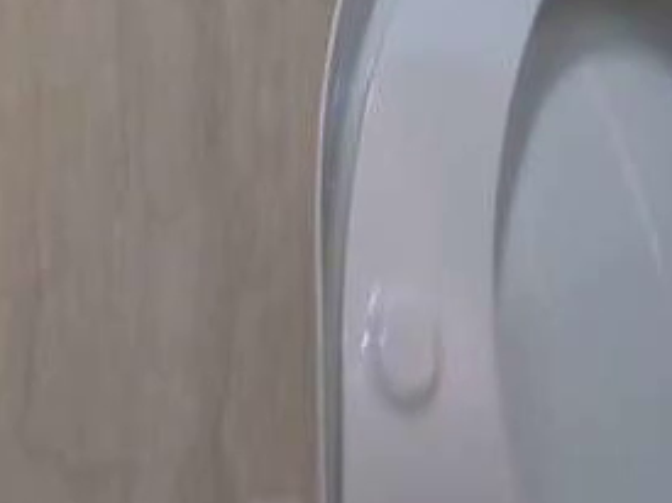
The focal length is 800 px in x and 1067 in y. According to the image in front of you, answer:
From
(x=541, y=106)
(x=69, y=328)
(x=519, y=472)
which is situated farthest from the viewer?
(x=69, y=328)

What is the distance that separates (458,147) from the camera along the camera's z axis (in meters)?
0.454

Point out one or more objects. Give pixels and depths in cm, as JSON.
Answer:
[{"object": "lid", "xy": [658, 335], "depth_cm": 51.4}]

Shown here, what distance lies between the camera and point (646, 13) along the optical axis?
1.728 ft

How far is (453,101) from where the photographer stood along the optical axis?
18.18 inches

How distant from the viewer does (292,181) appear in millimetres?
725

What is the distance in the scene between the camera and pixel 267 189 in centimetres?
71.7

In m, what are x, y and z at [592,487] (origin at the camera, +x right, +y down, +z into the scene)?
(0.144, 0.103, 0.492)

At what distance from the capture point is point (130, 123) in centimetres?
69.0

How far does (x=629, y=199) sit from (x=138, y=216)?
38.2cm

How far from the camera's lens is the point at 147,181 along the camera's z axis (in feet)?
2.262

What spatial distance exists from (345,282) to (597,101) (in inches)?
7.94

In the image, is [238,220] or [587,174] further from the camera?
[238,220]

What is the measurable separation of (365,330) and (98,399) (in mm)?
343

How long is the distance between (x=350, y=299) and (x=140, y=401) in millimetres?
324

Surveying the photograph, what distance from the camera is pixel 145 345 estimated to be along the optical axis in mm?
678

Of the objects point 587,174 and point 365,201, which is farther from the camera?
point 587,174

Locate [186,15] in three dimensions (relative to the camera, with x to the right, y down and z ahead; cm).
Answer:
(-13.6, -15.8, 70.9)
